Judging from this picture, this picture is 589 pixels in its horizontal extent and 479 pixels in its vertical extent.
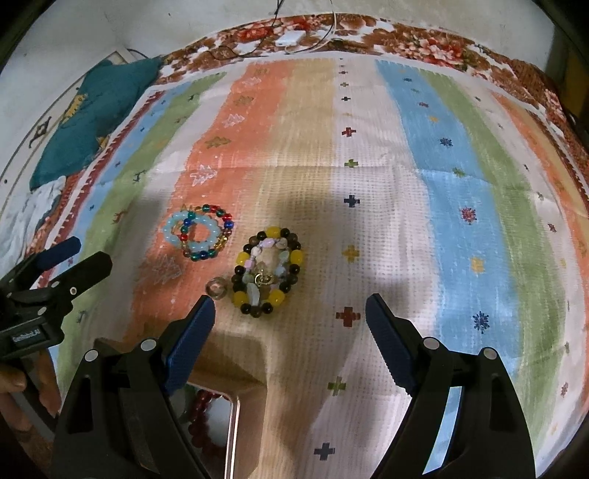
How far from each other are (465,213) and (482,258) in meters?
0.06

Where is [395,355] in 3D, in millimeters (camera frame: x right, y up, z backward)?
(41, -46, -76)

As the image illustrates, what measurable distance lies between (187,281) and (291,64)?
517mm

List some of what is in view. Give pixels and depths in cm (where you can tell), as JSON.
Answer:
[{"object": "tin", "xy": [221, 423], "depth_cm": 14.0}, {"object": "small ring", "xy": [216, 287]}, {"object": "yellow-and-dark bracelet", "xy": [268, 271]}]

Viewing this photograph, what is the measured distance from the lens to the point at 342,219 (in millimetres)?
216

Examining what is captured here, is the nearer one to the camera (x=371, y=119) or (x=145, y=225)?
(x=145, y=225)

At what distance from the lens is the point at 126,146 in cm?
38.4

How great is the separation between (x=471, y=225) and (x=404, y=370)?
207mm

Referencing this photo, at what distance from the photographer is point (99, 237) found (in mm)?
264

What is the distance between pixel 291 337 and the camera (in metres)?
0.17

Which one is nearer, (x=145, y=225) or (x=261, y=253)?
(x=261, y=253)

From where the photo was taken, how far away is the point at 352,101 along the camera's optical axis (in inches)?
12.42

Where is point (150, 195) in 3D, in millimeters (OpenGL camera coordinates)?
(-210, 67, -280)

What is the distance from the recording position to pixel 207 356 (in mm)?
174

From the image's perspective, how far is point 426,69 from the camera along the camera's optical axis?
371 mm

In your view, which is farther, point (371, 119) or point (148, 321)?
point (371, 119)

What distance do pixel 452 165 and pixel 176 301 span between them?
35.9cm

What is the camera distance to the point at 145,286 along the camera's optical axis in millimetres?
213
